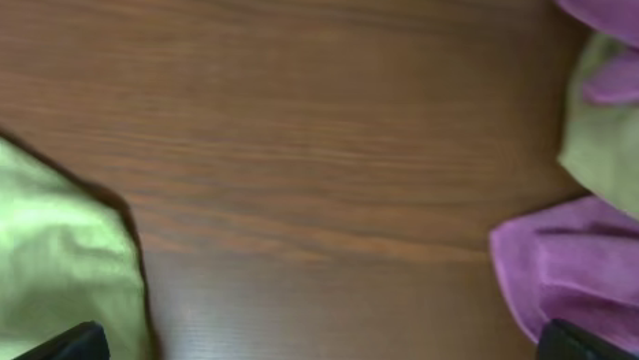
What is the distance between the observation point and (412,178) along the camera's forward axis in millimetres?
365

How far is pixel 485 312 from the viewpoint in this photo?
359 mm

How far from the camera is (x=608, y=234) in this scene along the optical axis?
34.8 centimetres

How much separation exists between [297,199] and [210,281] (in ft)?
0.316

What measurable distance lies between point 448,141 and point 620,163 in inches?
4.96

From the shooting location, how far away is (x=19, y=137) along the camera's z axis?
35.7cm

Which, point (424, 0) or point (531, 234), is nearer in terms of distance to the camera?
point (531, 234)

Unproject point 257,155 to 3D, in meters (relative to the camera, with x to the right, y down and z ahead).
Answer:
(-0.050, -0.020, 0.363)

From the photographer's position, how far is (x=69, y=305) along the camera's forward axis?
1.135 feet

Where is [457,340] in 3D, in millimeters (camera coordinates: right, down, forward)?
(112, 130, 357)

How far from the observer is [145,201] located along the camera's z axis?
1.170 ft

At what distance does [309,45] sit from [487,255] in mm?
226

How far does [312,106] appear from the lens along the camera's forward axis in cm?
36.7

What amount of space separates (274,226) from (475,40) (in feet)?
0.751

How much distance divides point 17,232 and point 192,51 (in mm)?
202

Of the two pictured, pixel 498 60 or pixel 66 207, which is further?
pixel 498 60

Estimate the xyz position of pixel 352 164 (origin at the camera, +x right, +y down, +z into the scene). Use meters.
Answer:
(0.027, -0.012, 0.364)

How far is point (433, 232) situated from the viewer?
0.362 meters

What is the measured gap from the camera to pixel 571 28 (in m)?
0.380

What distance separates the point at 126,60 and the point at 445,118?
0.876 ft
